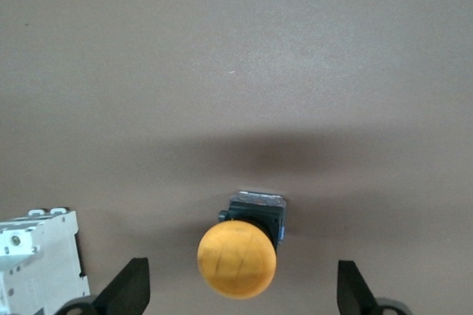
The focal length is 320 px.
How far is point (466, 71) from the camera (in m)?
0.21
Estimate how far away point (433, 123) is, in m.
0.21
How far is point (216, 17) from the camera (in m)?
0.21
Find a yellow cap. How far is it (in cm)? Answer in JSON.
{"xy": [236, 258], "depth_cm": 15.0}
